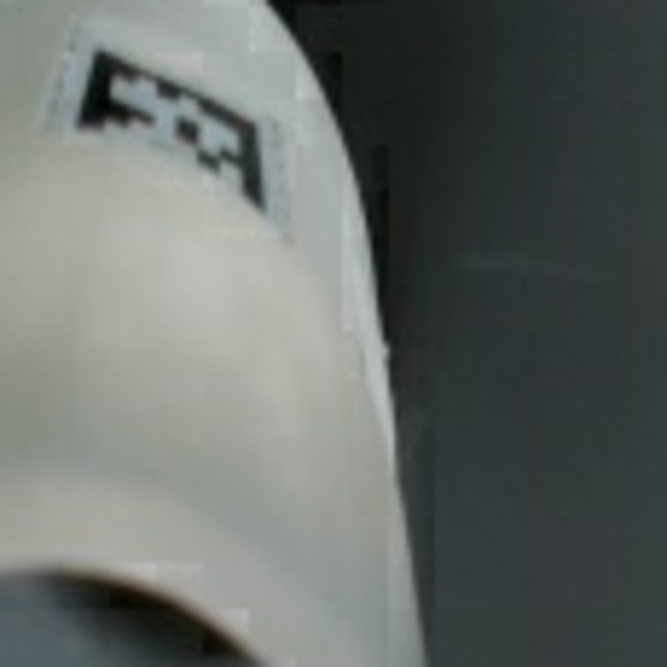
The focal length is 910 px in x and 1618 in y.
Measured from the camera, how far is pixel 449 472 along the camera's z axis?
0.569 ft

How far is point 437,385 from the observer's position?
6.73 inches

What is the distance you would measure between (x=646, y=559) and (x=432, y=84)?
0.220ft

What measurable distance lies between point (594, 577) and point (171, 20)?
106 millimetres

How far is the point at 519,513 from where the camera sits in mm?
175

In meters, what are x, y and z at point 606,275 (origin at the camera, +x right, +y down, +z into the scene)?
(0.050, -0.006, 0.168)

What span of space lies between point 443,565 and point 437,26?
0.189 feet

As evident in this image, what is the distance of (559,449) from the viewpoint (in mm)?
173

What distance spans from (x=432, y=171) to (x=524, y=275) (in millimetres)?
21

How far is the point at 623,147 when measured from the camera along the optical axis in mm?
165

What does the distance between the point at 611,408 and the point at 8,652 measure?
11.6cm

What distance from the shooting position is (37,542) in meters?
0.07

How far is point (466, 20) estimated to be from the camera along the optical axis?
16.1 centimetres

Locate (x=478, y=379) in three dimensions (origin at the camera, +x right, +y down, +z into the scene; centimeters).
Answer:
(2.7, 0.5, 17.1)

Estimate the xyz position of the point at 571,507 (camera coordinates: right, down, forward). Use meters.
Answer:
(0.046, 0.019, 0.175)

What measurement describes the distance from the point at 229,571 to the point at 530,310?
104 mm

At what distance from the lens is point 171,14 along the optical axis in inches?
4.55

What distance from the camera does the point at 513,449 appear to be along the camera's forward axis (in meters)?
0.17
